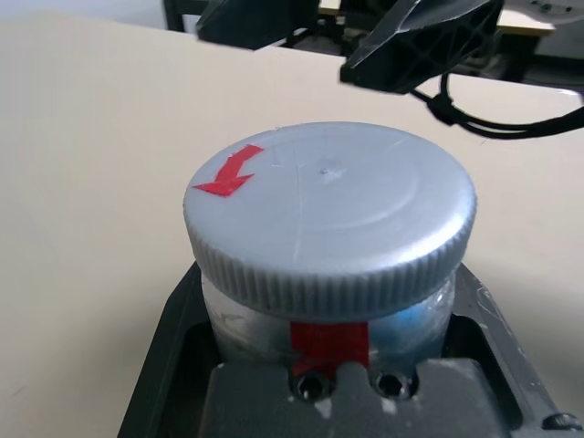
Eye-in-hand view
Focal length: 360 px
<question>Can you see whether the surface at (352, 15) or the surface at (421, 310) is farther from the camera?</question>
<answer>the surface at (352, 15)</answer>
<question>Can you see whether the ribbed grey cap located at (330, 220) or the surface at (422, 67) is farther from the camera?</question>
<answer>the surface at (422, 67)</answer>
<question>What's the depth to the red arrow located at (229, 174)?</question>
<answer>81 mm</answer>
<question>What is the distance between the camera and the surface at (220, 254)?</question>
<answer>63 mm</answer>
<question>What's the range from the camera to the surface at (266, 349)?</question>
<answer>72 mm</answer>
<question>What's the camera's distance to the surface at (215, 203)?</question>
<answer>72 mm</answer>
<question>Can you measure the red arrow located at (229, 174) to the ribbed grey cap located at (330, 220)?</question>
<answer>27 mm</answer>
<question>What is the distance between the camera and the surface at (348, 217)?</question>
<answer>67 mm</answer>
